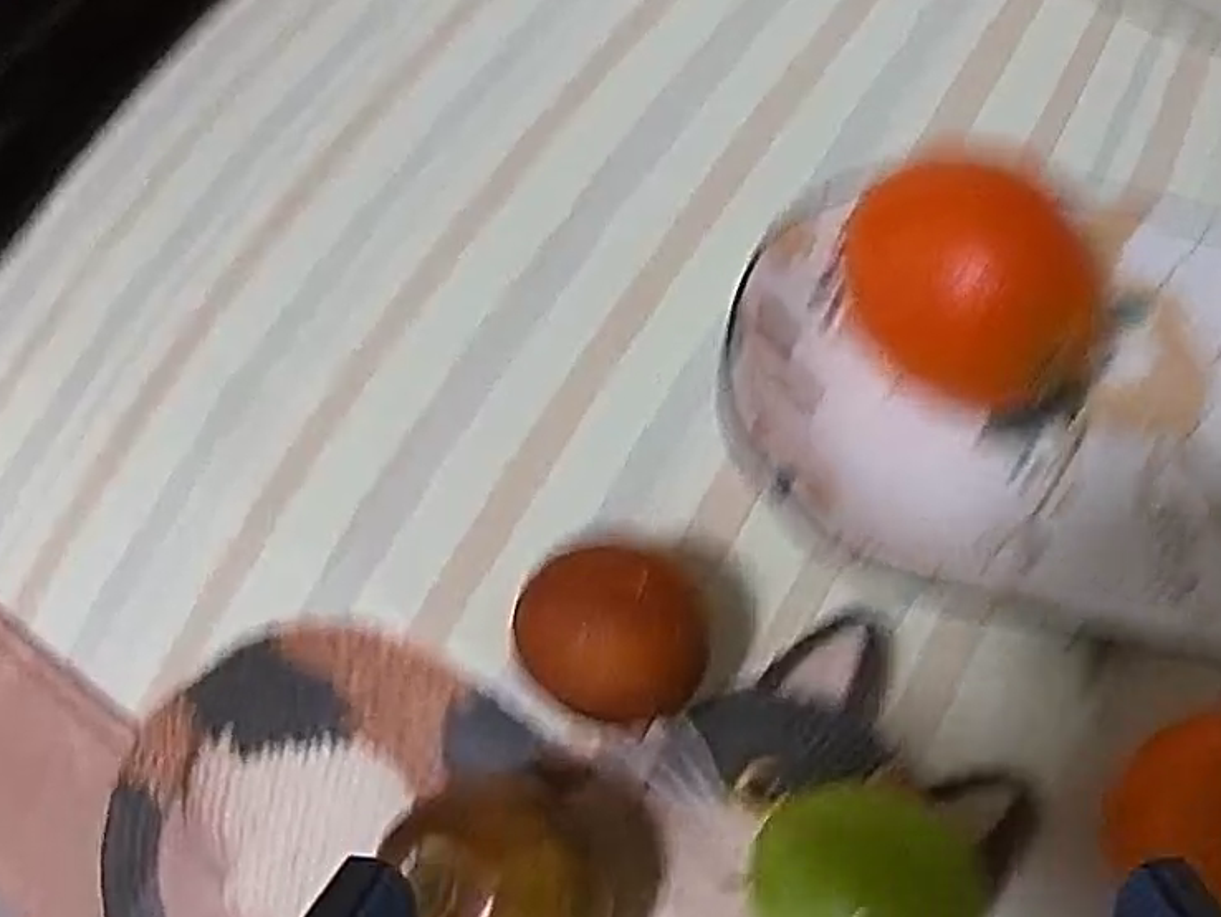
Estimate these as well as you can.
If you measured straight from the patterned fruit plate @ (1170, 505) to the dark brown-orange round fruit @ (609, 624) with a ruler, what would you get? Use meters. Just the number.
0.182

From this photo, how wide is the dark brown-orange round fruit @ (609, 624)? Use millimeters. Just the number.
51

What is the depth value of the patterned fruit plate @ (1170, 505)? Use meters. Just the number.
0.307

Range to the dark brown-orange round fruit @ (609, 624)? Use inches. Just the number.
10.0

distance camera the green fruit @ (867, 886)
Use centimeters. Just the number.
23.4

